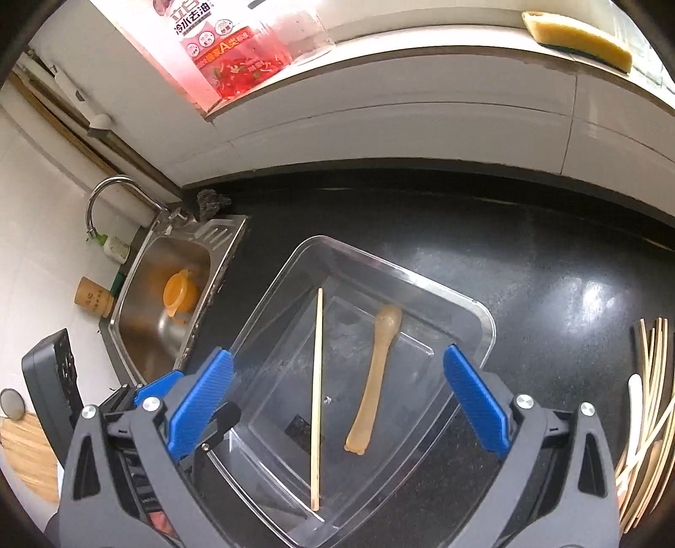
Q: Would you say the orange cup at <181, 292> is behind the wooden chopstick at <317, 396>, depth-wise, from the camera's view? Return a boolean.
A: True
Q: Less than 900mm from the camera: is that where the steel sink at <155, 295> is? Return a boolean.
A: True
Q: More than 400mm between the camera and the tan spoon at <373, 379>? Return a boolean.
A: False
Q: What distance separates point <414, 460> from the camera (mm)? Tell me briefly.
A: It's roughly 176mm from the lens.
Q: What distance separates the steel sink at <155, 295> from point <279, 186> (mm)? Tell me briefly.
A: Approximately 553mm.
Q: How much distance separates the camera from point <370, 70> (mm)? Tell me briefly.
A: Looks like 179mm.
Q: From the camera, how far is point <363, 310> (mm)? Tell me briefly.
A: 257mm.
